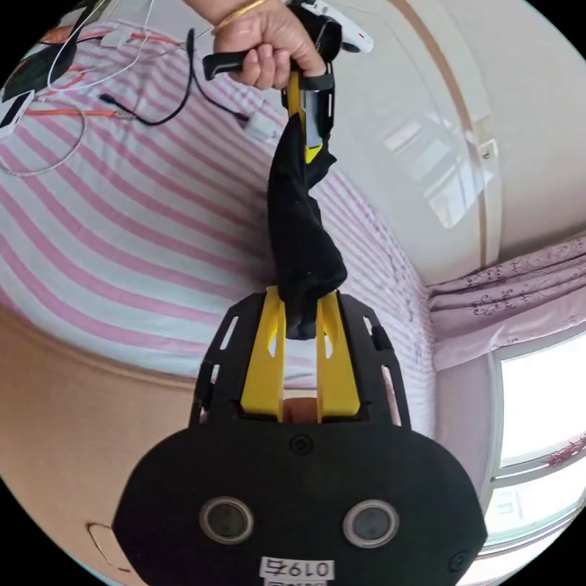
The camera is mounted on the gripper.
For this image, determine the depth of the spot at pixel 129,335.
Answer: 14.5cm
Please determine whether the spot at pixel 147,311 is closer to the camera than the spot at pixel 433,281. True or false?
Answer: true
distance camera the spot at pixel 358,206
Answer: 60.6cm
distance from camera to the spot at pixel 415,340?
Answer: 76.7cm
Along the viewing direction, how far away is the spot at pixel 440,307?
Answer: 124.9cm
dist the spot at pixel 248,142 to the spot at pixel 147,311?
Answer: 34.2cm
